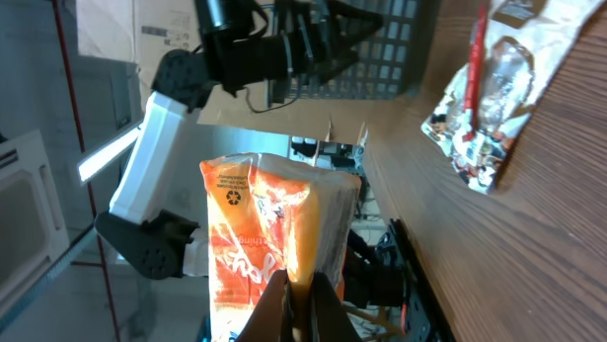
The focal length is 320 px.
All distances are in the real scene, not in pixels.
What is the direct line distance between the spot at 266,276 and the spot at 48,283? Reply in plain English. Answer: As the crow flies, the spot at 266,276 to the spot at 48,283 is 3012 millimetres.
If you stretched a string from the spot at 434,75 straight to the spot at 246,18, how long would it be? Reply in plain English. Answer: Measured in 3D, the distance from the spot at 434,75 to the spot at 246,18 is 325 millimetres.
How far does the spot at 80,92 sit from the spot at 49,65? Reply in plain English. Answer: The 3D distance between the spot at 49,65 and the spot at 80,92 comes to 323 millimetres.
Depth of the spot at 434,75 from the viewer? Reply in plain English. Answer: Measured from the camera, the spot at 434,75 is 535 millimetres away.
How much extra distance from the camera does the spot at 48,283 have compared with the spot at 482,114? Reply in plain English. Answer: The range offset of the spot at 48,283 beyond the spot at 482,114 is 2011 millimetres.
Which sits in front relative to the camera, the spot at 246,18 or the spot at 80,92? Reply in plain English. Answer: Of the two, the spot at 246,18 and the spot at 80,92, the one nearest the camera is the spot at 246,18.
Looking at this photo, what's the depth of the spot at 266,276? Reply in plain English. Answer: The estimated depth of the spot at 266,276 from the camera is 115 millimetres.
